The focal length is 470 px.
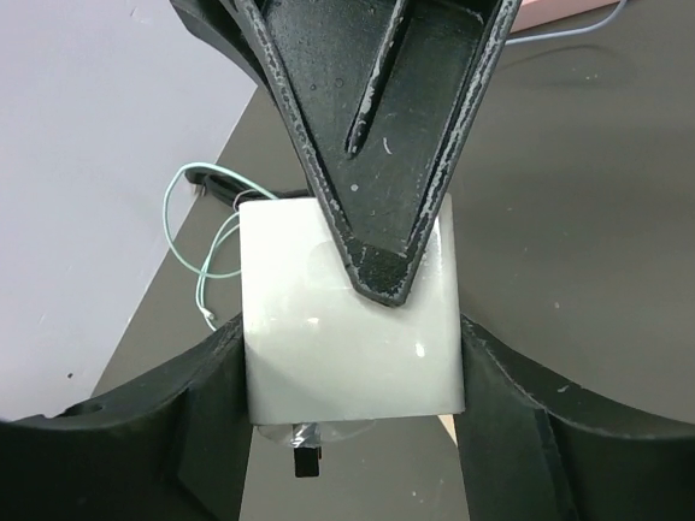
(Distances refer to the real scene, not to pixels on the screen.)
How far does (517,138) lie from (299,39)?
0.28m

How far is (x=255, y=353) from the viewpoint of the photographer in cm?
11.6

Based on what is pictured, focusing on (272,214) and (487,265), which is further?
(487,265)

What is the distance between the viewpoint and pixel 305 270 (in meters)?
0.12

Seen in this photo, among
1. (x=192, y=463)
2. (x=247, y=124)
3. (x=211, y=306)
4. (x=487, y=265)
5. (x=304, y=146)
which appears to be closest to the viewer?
(x=192, y=463)

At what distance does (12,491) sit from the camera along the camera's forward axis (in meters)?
0.05

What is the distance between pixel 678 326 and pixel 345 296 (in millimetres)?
215

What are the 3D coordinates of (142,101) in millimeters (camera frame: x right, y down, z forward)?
(-251, -195, 576)

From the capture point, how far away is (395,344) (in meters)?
0.12

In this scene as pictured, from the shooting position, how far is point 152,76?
576 mm

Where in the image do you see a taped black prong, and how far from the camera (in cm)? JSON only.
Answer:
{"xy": [306, 455], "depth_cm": 12.2}

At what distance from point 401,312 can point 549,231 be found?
22.7cm

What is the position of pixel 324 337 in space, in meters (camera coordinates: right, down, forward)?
(-0.006, 0.019, 0.115)

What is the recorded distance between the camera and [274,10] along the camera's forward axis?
0.370ft

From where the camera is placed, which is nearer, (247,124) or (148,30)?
(148,30)

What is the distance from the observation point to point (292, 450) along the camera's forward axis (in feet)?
1.23

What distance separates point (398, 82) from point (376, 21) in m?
0.02

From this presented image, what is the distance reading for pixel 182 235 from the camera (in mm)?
638
